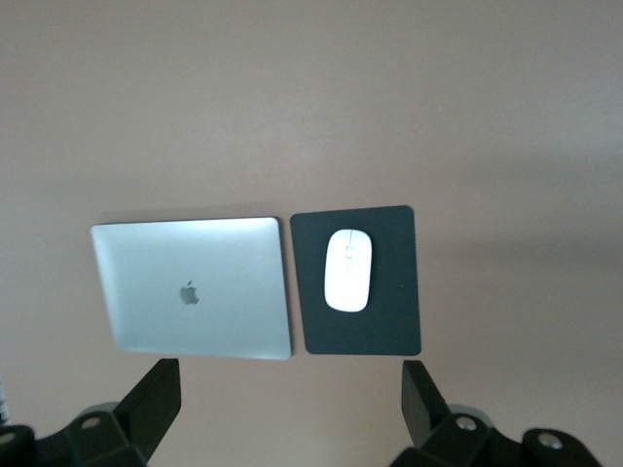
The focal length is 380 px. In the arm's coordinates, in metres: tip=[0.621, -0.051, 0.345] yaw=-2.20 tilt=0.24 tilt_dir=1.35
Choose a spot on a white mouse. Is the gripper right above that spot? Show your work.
White mouse: pixel (348, 250)
Where the gripper would land: (364, 238)
Error right in the picture ≈ -0.020 m
Error up in the picture ≈ -0.016 m
Picture right, in the arm's axes = (cos(yaw), sin(yaw)) = (cos(-2.20), sin(-2.20)) = (-0.589, -0.808)
Picture up, in the arm's axes = (-sin(yaw), cos(yaw)) = (0.808, -0.589)
Move = error right × picture right + error up × picture up = -0.020 × (-0.589, -0.808) + (-0.016) × (0.808, -0.589) = (-0.001, 0.026) m
Target = tip + move = (0.621, -0.051) + (-0.001, 0.026) = (0.620, -0.025) m
Length of the move = √((-0.001)² + 0.026²) = 0.026 m
Lined up (within 0.02 m)? 0.026 ≥ 0.02, so no
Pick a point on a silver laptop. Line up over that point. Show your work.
Silver laptop: pixel (196, 287)
Where the gripper would land: (364, 238)
Error right in the picture ≈ -0.248 m
Error up in the picture ≈ -0.080 m
Picture right, in the arm's axes = (cos(yaw), sin(yaw)) = (cos(-2.20), sin(-2.20)) = (-0.589, -0.808)
Picture up, in the arm's axes = (-sin(yaw), cos(yaw)) = (0.808, -0.589)
Move = error right × picture right + error up × picture up = -0.248 × (-0.589, -0.808) + (-0.080) × (0.808, -0.589) = (0.081, 0.248) m
Target = tip + move = (0.621, -0.051) + (0.081, 0.248) = (0.702, 0.197) m
Length of the move = √(0.081² + 0.248²) = 0.261 m
Lined up to begin with (within 0.02 m)? 0.261 ≥ 0.02, so no
